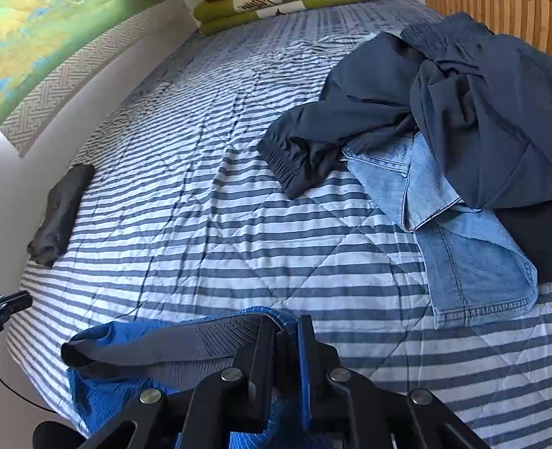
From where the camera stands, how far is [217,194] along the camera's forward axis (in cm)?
34.0

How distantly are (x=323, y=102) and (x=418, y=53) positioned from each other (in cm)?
12.4

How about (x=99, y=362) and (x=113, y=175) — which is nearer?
(x=99, y=362)

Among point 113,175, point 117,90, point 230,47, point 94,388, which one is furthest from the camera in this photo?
point 117,90

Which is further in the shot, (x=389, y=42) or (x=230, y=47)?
(x=230, y=47)

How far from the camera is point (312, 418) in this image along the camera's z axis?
5.5 cm

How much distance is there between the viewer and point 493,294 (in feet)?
0.560

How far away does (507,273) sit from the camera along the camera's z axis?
0.572 feet

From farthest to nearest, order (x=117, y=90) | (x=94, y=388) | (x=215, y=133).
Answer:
(x=117, y=90) → (x=215, y=133) → (x=94, y=388)

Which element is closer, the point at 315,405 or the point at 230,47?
the point at 315,405

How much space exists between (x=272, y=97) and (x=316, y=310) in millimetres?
387

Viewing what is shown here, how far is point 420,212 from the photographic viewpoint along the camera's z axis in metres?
0.213

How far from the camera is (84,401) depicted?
21.7 centimetres

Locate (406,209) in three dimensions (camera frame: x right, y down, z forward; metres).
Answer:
(0.119, -0.016, 0.221)

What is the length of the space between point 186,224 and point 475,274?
342 millimetres

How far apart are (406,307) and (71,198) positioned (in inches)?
27.44

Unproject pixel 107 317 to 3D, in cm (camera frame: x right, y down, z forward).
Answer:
(-24.7, 12.7, 30.5)

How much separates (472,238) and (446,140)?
94mm

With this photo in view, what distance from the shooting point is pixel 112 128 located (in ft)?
2.408

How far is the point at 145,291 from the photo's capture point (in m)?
0.305

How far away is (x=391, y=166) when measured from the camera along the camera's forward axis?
24.9 cm

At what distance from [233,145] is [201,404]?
38.2 cm

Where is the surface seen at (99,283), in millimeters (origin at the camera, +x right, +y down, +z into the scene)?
(-292, 87, 352)
